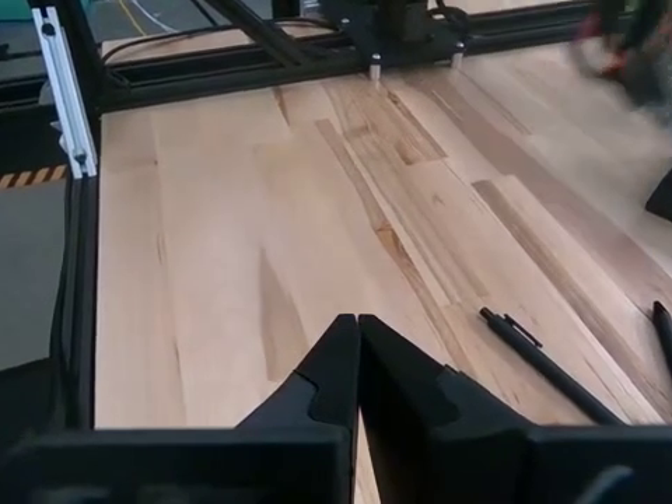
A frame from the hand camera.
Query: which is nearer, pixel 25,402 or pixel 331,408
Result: pixel 331,408
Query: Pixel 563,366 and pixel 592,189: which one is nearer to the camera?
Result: pixel 563,366
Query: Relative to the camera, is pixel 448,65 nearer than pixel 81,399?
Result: nope
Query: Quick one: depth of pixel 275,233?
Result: 14.1in
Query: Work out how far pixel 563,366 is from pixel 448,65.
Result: 15.7in
